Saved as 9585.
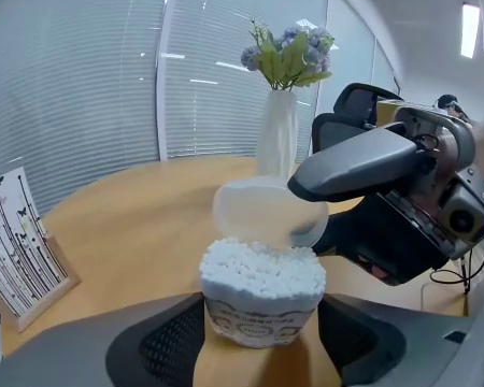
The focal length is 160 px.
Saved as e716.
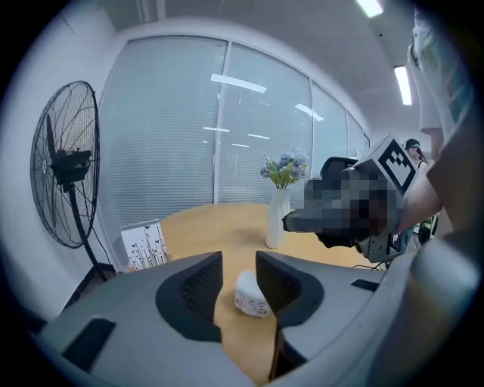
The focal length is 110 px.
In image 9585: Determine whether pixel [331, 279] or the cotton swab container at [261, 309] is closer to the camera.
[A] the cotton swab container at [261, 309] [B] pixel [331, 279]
A
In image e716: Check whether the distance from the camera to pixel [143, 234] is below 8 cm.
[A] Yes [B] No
B
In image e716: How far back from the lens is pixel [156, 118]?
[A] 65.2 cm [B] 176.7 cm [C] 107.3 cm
A
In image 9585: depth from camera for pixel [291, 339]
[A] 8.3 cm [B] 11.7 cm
A
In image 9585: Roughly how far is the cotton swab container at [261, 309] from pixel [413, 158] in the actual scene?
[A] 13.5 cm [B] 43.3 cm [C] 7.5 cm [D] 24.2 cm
A
